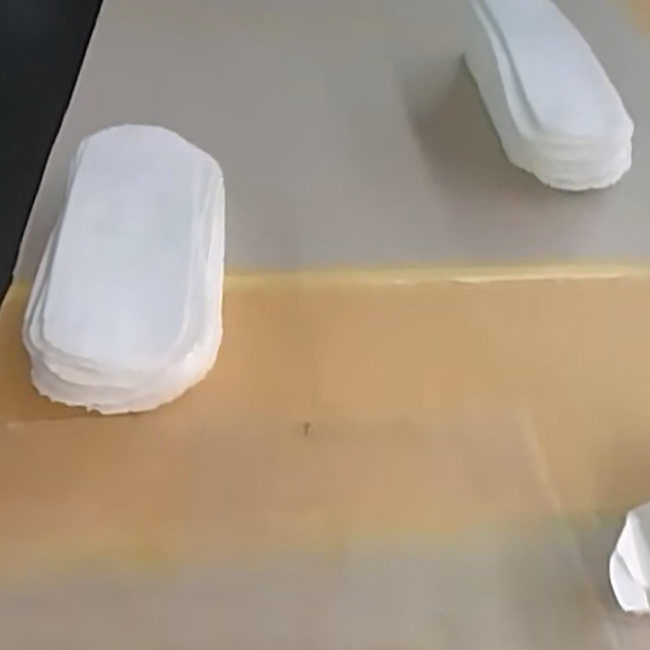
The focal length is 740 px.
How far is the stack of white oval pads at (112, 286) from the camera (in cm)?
42.0
